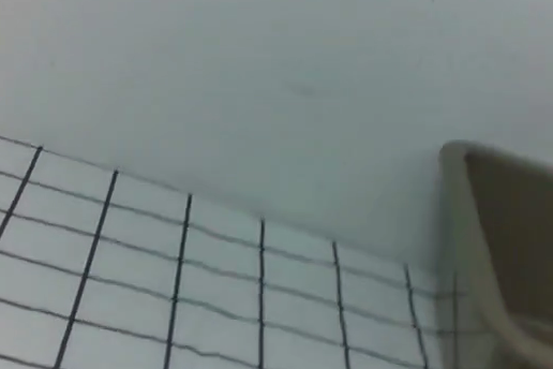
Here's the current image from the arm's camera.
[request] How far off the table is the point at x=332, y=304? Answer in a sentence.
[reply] Its height is 0 mm.
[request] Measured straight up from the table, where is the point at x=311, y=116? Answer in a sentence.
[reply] It's 73 mm up.
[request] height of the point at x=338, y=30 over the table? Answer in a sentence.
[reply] It's 128 mm up.
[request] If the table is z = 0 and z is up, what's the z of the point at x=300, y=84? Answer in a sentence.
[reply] It's 90 mm up.
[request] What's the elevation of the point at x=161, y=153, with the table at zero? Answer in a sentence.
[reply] It's 17 mm up.
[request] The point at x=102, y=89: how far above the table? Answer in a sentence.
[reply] Its height is 45 mm.
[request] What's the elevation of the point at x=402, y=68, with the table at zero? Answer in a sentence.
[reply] Its height is 120 mm.
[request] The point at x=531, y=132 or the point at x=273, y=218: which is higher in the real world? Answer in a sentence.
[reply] It's the point at x=531, y=132.
